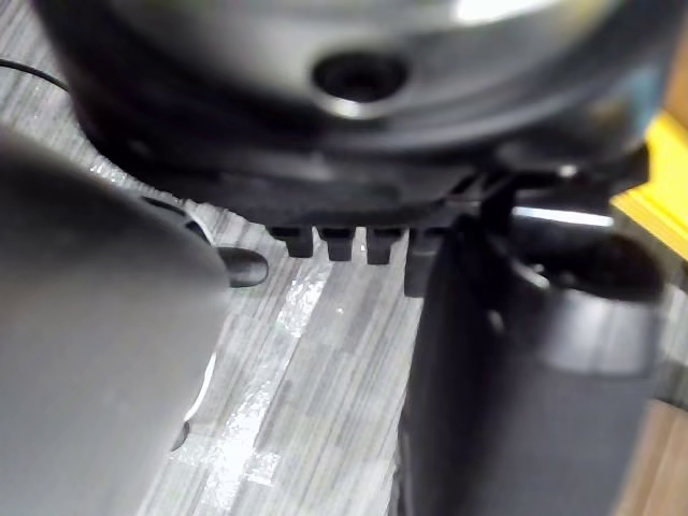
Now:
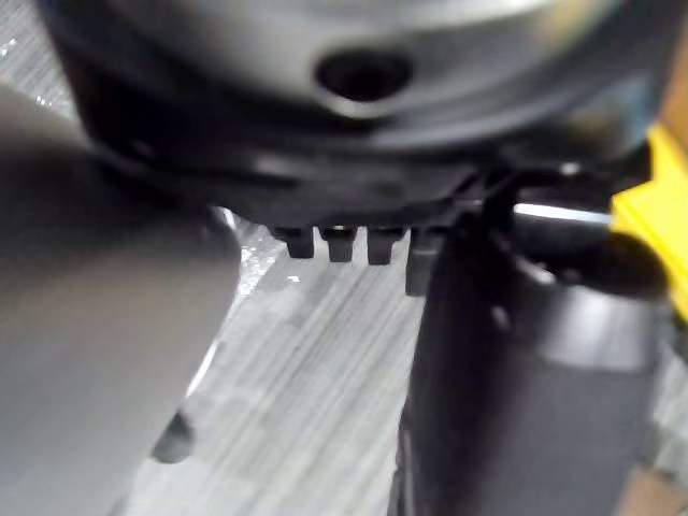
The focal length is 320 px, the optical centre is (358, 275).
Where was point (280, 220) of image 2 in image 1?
on the gripper
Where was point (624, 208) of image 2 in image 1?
hidden
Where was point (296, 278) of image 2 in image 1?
[339, 309]
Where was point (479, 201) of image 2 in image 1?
on the gripper
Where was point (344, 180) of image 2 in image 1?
on the gripper
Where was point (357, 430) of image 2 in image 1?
hidden
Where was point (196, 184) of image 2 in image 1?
on the gripper
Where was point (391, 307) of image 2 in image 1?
hidden
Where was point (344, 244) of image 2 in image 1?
on the gripper
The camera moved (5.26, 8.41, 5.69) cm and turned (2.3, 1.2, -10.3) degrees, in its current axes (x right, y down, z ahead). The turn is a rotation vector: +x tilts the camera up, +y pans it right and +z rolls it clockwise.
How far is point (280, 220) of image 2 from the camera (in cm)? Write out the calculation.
In image 1: it moves with the camera, so can't triangulate
Estimated depth ≈ 7.3 cm
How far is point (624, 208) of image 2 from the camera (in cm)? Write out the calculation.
In image 1: hidden, so can't triangulate
Estimated depth ≈ 75.3 cm
